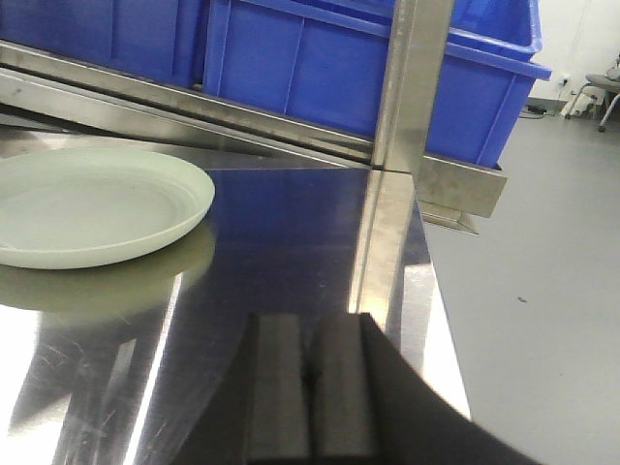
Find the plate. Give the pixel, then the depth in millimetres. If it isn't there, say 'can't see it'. (x=91, y=202), 456 millimeters
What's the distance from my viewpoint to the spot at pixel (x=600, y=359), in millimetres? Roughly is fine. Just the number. 1496
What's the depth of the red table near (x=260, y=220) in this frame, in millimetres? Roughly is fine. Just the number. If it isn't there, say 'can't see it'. can't see it
